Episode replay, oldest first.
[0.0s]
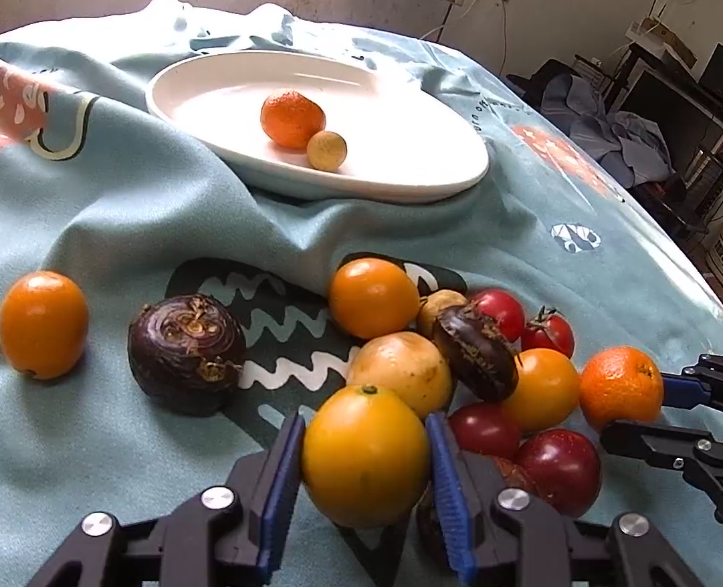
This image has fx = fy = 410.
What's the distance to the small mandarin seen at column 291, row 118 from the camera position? Maybe 24.1 centimeters.
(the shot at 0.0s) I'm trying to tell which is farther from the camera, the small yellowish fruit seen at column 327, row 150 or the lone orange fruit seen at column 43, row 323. The small yellowish fruit sits farther back.
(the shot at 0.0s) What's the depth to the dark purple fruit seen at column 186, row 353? Looks like 12.5 centimeters.
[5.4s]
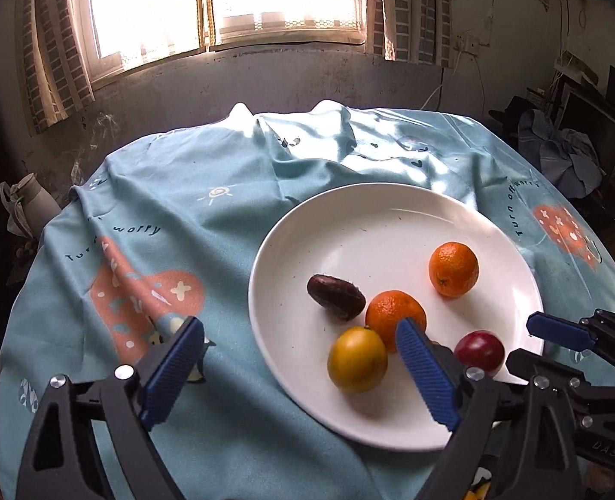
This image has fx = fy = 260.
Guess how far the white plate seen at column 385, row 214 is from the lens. Looks like 27.0 centimeters.
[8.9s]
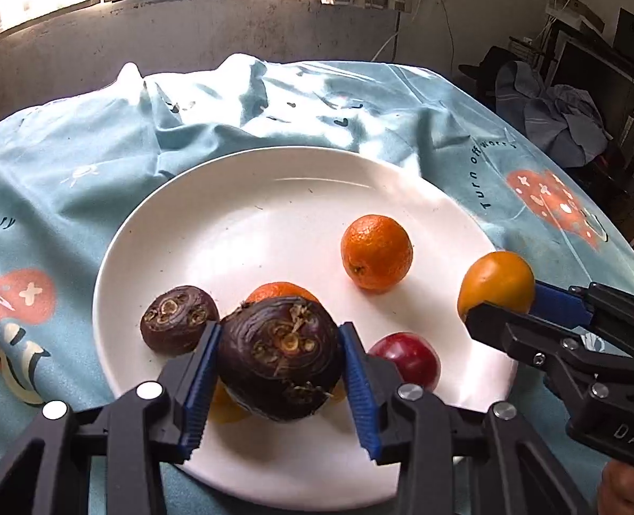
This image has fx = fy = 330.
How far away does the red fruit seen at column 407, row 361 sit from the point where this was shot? The depth is 14.0 centimeters.
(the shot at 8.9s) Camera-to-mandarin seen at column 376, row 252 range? That's 18.2 centimeters.
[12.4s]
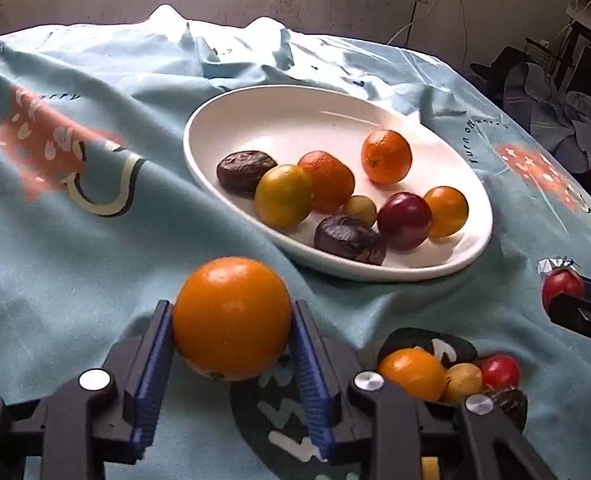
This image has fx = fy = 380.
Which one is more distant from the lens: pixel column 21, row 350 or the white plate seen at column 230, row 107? That would be the white plate seen at column 230, row 107.
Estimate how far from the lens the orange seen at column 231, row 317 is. About 10.2 centimeters.
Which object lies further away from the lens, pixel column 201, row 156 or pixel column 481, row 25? It's pixel column 481, row 25.
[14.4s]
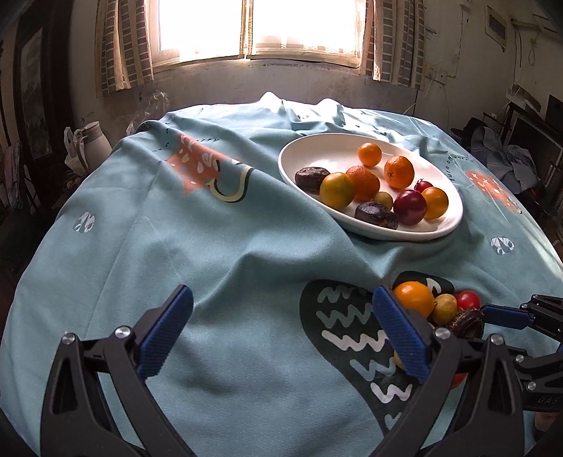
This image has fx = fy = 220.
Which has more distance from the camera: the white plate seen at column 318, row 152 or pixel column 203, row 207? Probably the white plate seen at column 318, row 152.
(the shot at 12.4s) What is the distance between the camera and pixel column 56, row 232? It's roughly 19.2 centimeters from the lens.
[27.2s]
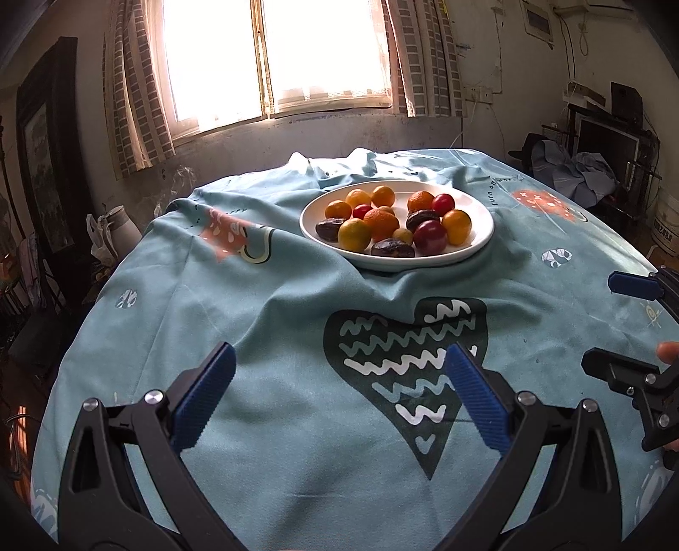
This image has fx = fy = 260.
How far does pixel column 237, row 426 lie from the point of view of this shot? Pixel column 237, row 426 sits about 15.0 centimeters away.
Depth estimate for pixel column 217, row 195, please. That's 48.7 centimeters.
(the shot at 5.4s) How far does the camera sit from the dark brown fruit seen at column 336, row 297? Around 17.5 centimeters.
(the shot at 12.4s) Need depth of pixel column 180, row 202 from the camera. It's about 19.8 centimeters away.
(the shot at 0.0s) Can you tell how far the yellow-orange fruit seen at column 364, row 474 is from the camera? Depth: 9.5 centimeters.
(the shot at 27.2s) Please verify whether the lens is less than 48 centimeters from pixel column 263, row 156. no
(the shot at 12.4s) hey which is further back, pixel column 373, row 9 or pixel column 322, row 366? My answer is pixel column 373, row 9.
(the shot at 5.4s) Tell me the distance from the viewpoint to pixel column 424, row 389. Looks like 7.9 centimeters.
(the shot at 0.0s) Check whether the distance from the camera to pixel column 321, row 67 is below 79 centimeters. yes
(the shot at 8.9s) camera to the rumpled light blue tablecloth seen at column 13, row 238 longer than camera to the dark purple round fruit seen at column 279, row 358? yes
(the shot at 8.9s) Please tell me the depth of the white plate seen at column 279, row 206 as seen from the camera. Depth: 24.7 centimeters.
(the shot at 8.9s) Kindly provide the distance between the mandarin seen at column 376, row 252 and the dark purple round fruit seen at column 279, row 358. About 10.2 centimeters, straight-line.
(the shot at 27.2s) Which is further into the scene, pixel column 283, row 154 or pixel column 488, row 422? Pixel column 283, row 154, by depth.
